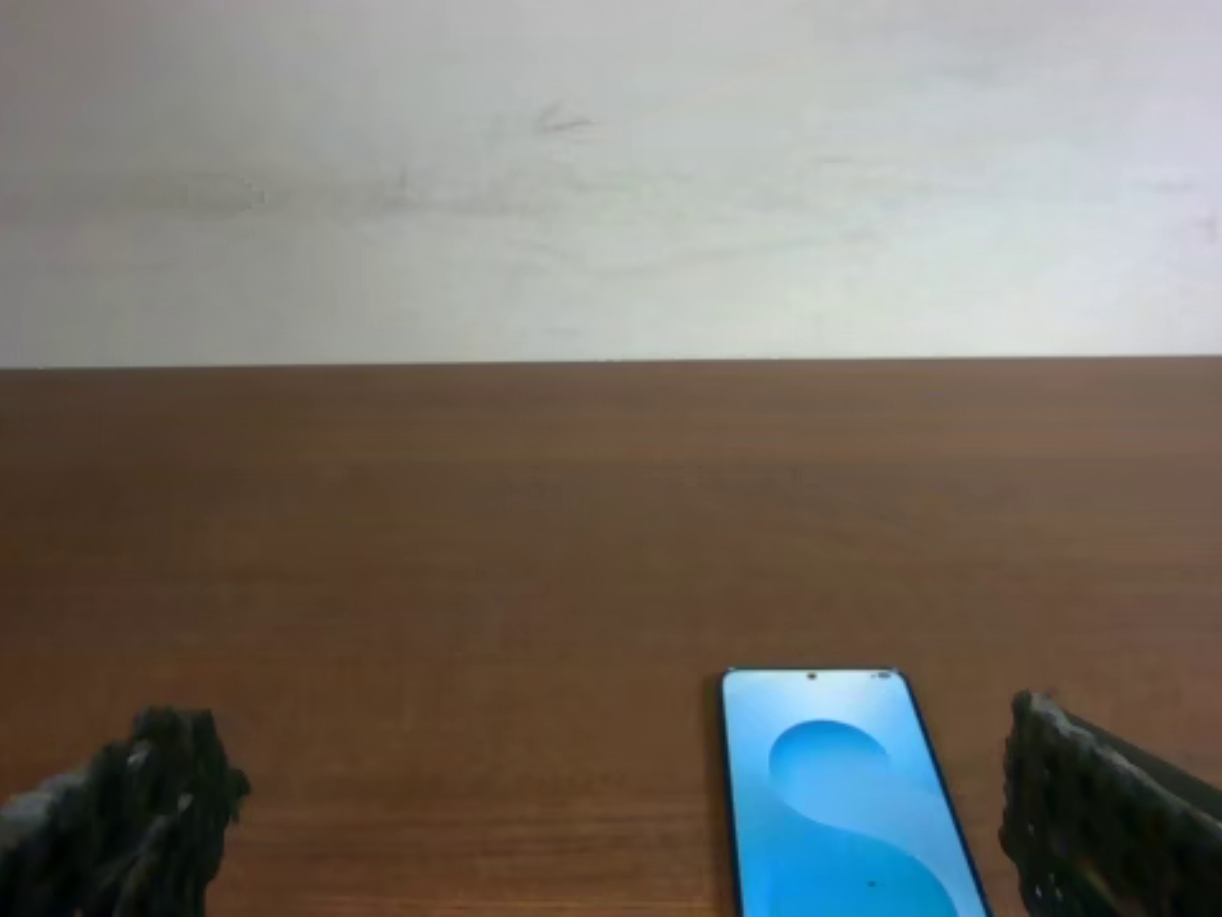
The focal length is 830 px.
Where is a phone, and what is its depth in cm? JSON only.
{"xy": [851, 844], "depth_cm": 26.5}
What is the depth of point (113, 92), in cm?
54.0
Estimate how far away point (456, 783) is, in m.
0.30
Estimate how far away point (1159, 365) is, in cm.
60.5
